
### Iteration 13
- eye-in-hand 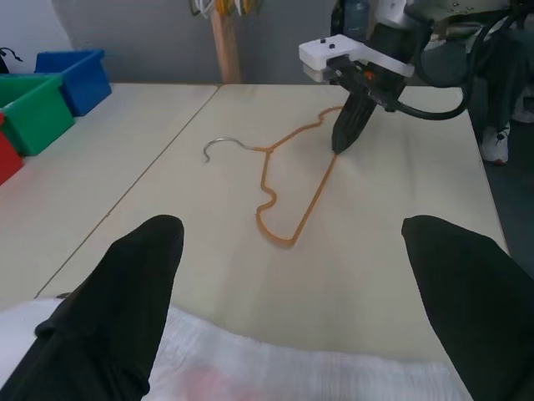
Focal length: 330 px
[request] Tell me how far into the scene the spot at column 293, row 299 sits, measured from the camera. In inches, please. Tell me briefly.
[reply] 10.3 in, roughly.
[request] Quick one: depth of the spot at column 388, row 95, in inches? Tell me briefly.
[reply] Looks like 12.6 in.
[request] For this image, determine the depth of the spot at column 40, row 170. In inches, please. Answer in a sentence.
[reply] The depth is 18.3 in.
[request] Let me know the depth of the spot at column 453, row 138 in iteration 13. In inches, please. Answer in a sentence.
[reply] The spot at column 453, row 138 in iteration 13 sits about 16.1 in away.

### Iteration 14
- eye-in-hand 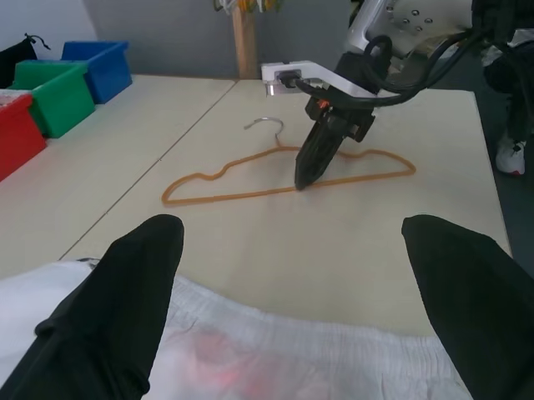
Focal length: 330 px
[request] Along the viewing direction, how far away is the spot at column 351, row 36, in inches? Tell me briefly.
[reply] Around 11.5 in.

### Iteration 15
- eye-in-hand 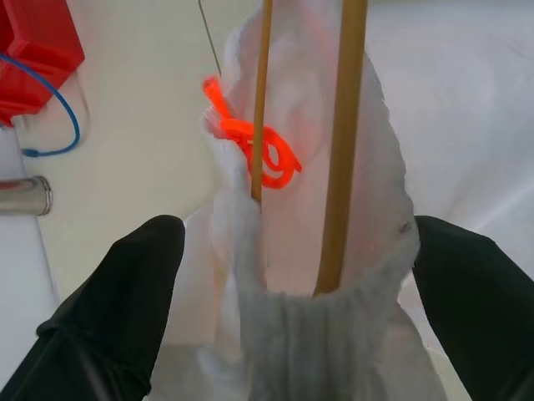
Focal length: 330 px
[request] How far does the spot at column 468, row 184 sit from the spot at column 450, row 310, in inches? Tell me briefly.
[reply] Approximately 6.5 in.
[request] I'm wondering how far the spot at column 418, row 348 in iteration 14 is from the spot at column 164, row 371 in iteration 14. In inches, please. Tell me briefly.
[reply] ~6.5 in
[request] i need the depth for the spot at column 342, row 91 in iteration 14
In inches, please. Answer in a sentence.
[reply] That's 11.4 in.

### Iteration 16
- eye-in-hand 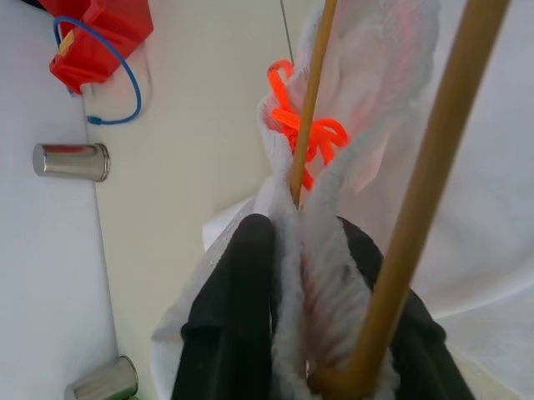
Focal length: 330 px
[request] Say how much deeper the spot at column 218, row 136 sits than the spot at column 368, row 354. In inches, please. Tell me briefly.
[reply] by 11.4 in
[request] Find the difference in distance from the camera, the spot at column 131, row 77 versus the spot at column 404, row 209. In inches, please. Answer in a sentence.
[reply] It's 12.8 in farther away.

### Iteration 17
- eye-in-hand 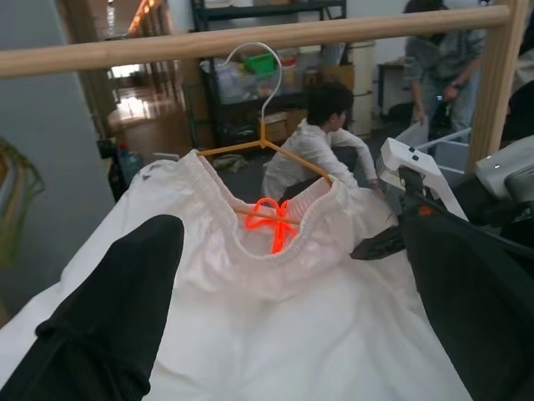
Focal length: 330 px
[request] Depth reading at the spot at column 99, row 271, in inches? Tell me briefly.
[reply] 2.7 in.
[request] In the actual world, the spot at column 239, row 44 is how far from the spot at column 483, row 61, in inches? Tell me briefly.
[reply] Approximately 14.9 in.
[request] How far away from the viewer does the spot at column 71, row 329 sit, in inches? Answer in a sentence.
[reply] I'd estimate 2.4 in.
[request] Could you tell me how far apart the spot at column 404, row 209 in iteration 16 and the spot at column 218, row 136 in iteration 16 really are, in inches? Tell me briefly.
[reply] Estimated: 12.1 in.

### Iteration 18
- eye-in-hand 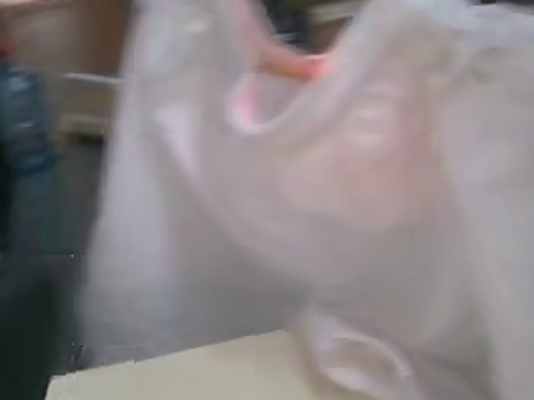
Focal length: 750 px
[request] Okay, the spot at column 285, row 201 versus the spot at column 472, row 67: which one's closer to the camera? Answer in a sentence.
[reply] I'd say the spot at column 472, row 67.
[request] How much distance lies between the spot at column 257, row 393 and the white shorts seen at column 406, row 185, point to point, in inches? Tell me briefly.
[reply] 6.0 in
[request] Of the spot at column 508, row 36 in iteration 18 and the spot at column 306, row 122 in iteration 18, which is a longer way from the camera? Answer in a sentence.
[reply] That would be the spot at column 306, row 122 in iteration 18.
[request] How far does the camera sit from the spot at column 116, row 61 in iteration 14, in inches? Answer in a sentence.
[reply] The camera is 24.4 in from the spot at column 116, row 61 in iteration 14.
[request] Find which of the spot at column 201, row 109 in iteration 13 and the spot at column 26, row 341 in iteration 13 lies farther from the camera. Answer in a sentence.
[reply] The spot at column 201, row 109 in iteration 13 is deeper.
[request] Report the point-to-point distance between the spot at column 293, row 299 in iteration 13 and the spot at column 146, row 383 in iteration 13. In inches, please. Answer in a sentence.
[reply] The distance is about 7.9 in.
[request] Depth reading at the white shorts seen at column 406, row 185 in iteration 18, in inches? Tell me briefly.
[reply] Estimated at 15.4 in.
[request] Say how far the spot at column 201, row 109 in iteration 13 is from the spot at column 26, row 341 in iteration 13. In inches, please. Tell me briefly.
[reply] Best guess: 16.6 in.
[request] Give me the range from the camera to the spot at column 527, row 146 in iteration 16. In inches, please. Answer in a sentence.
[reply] It's roughly 7.1 in from the lens.
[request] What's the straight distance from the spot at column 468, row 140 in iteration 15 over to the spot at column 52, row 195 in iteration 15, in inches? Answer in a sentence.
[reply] I'd say 20.9 in.
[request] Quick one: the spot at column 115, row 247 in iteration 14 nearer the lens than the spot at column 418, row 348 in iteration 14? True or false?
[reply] True
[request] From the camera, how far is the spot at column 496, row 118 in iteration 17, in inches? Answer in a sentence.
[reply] It's 19.5 in away.
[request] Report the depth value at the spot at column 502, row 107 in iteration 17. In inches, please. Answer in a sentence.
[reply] The spot at column 502, row 107 in iteration 17 sits about 19.2 in away.
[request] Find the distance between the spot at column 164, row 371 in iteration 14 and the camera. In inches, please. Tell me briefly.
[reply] 8.5 in from the camera.
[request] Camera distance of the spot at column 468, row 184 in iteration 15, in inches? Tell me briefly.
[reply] 8.2 in or so.
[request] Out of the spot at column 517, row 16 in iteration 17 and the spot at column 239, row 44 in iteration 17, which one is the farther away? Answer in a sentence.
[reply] The spot at column 517, row 16 in iteration 17 is more distant.
